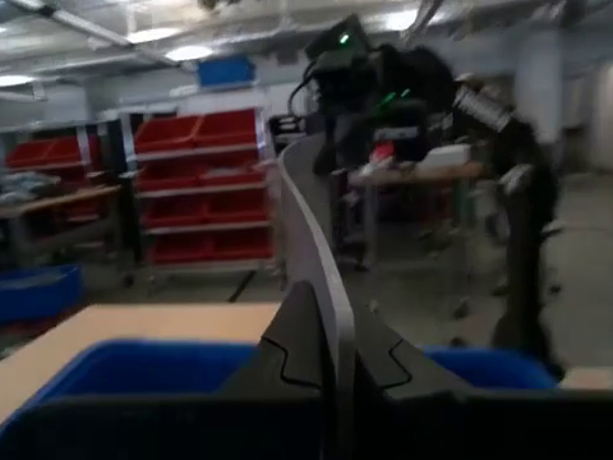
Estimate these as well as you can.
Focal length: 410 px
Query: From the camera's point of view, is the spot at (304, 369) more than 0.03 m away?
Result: Yes
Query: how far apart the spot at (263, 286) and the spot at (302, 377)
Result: About 3.50 m
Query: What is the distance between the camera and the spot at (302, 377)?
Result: About 0.06 m
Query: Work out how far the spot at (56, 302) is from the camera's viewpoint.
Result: About 2.41 m
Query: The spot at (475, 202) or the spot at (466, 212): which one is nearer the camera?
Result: The spot at (466, 212)
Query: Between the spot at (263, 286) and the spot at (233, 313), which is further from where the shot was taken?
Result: The spot at (263, 286)
